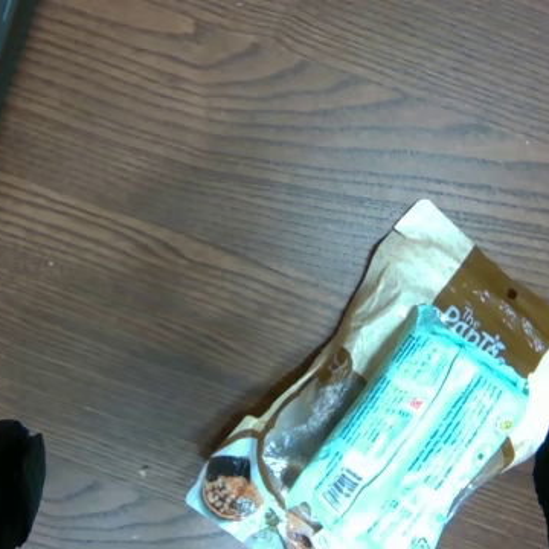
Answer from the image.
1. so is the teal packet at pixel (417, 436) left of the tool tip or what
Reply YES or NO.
NO
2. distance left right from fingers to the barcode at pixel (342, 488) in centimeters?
3.7 cm to the right, approximately.
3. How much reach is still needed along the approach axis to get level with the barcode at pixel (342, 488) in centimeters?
About 11.0 cm, forward only.
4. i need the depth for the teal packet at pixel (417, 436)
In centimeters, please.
Approximately 25.2 cm.
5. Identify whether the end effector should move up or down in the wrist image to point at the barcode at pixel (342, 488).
Down, in the image.
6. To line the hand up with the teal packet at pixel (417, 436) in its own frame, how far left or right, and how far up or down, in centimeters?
It's 7.4 cm to the right and 11.2 cm down.
